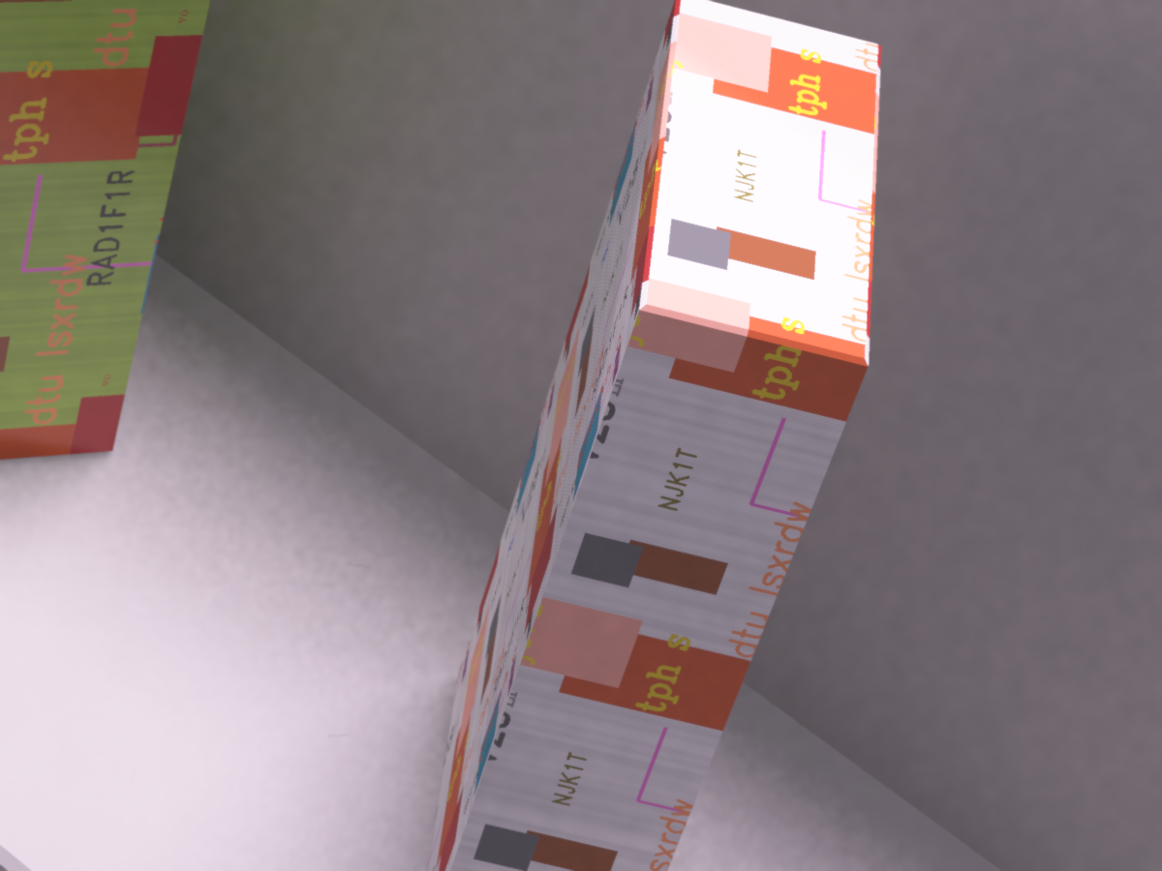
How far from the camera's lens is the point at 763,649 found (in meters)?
0.744

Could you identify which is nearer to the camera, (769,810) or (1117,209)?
(1117,209)

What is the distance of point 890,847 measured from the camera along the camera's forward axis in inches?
28.65

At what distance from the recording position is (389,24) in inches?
28.79

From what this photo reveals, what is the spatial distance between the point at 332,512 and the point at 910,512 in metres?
0.130

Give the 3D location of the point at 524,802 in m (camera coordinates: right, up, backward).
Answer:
(-0.010, -0.064, -0.629)

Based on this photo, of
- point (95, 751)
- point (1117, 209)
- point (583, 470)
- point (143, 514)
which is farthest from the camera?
point (143, 514)

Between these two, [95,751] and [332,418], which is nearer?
[95,751]

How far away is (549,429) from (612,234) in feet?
0.154

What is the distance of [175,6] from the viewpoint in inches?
26.63

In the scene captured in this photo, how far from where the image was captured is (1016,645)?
2.302 ft

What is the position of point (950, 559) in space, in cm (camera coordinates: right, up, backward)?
(7.2, -2.4, -70.2)

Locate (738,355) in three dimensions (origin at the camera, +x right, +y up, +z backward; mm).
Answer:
(24, 12, -558)

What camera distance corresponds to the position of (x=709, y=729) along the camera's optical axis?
2.011ft

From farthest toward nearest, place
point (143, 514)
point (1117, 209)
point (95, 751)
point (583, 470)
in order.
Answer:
point (143, 514)
point (95, 751)
point (1117, 209)
point (583, 470)

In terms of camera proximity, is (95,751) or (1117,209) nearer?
(1117,209)

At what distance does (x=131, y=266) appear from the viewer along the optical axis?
72.0cm

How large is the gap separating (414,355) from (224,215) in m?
0.055

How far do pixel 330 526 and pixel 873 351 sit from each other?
132 millimetres

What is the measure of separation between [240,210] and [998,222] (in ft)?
0.640

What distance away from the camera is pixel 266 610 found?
0.734 metres

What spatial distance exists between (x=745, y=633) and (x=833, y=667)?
140 mm

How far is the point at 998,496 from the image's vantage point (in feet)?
2.257
